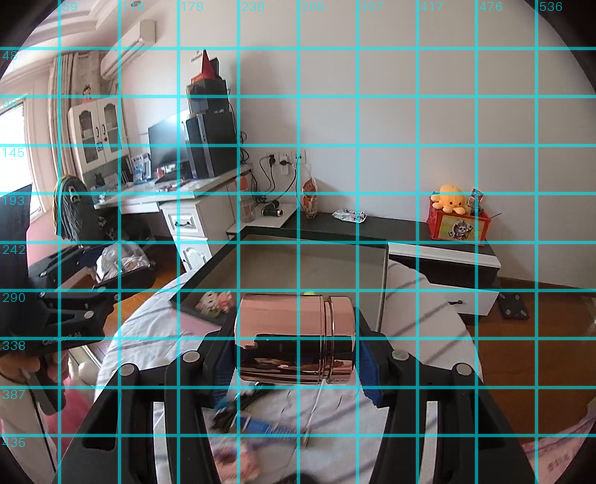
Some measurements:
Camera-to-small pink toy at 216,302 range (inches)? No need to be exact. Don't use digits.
Thirteen inches.
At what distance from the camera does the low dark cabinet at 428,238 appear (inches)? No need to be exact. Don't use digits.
Forty inches.
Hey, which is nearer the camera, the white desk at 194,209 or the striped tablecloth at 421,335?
The striped tablecloth.
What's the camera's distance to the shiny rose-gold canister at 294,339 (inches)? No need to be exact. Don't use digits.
Four inches.
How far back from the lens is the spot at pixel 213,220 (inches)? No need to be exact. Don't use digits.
Forty-five inches.
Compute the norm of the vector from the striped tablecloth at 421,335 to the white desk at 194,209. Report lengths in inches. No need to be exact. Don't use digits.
Forty-two inches.
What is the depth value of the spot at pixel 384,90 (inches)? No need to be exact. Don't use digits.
Thirty-five inches.
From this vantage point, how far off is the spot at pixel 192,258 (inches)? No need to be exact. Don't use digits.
Forty-nine inches.
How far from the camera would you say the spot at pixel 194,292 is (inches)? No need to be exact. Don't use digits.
Thirteen inches.
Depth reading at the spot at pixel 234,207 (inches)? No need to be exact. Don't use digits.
Fifty inches.
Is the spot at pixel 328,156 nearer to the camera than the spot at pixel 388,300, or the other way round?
The spot at pixel 388,300.
